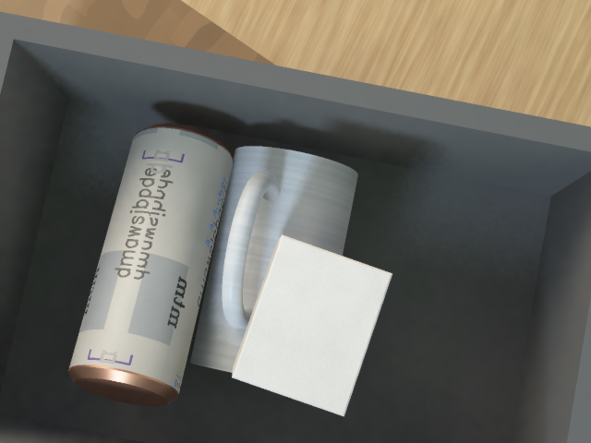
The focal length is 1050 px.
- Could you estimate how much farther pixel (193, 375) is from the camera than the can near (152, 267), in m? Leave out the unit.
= 0.081
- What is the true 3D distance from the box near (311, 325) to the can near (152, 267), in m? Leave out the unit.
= 0.092
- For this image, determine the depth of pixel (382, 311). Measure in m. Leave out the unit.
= 0.580
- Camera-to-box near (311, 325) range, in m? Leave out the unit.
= 0.446
